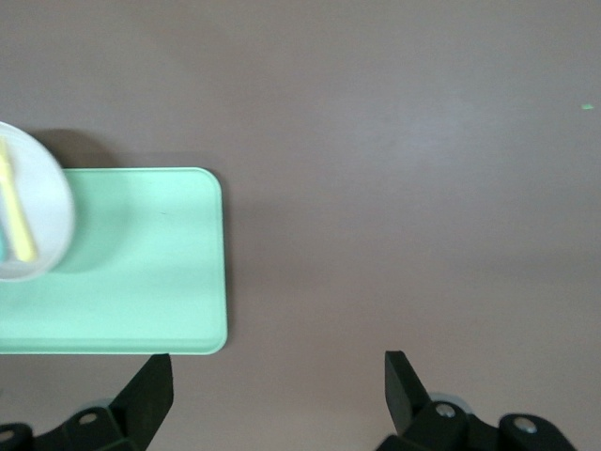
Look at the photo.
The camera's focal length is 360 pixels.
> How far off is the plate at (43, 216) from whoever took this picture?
49.0cm.
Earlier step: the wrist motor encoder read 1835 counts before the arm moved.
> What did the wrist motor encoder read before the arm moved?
1835 counts
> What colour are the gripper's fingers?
Black
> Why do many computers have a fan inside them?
The fan moves air over hot parts, such as the processor, to keep them from overheating.
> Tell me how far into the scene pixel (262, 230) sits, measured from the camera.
49.9cm.
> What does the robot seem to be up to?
Possibly clearing or arranging tableware
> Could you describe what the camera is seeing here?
A mint green rectangular tray with rounded corners sits on a plain brownish-grey surface, with a round white dish overlapping it at the left edge. The dish holds a pale yellow, handle-like item and a bit of something light blue. Two black gripper fingers reach in from the bottom of the view.
